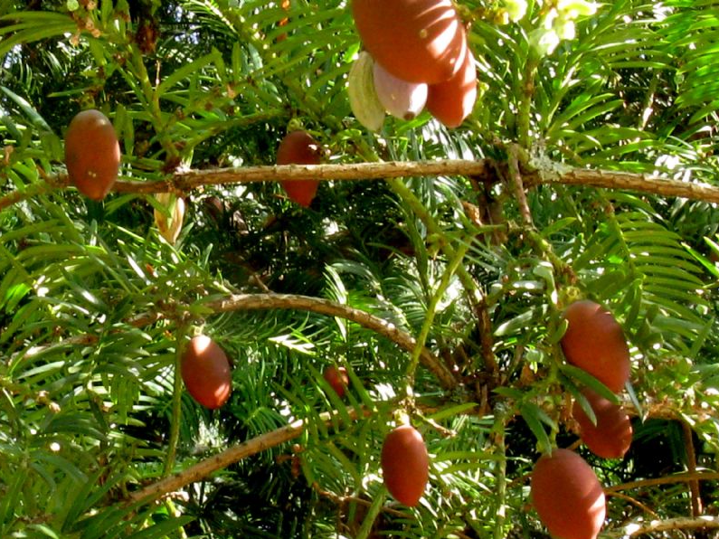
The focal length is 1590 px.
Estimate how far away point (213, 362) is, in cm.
47.5
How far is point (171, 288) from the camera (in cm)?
48.3
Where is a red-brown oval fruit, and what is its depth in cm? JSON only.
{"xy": [568, 497], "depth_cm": 40.6}
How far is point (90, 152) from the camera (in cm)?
41.6
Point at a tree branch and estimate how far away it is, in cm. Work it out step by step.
Position in the image: (337, 312)
Edge pixels: (207, 301), (456, 381)
Size in the image = sqrt((456 - 207)**2 + (381 - 301)**2) = 262 px
Real size ~ 8.1 cm
Distance = focal length * real size / size in the image = 1590 * 8.1 / 262 = 49.2 cm
